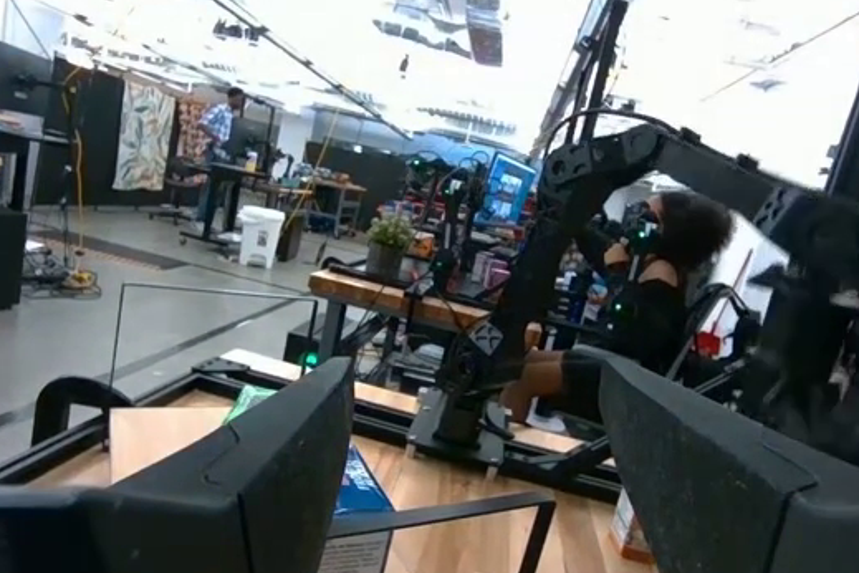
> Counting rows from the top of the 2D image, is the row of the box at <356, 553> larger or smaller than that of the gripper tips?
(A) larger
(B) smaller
(A) larger
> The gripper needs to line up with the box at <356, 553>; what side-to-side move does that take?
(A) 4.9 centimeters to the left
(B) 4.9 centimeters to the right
(A) 4.9 centimeters to the left
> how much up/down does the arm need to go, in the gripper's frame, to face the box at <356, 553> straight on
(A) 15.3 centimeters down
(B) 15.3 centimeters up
(A) 15.3 centimeters down
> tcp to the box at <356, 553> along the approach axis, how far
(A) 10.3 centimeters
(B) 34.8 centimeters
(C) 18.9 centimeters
(A) 10.3 centimeters
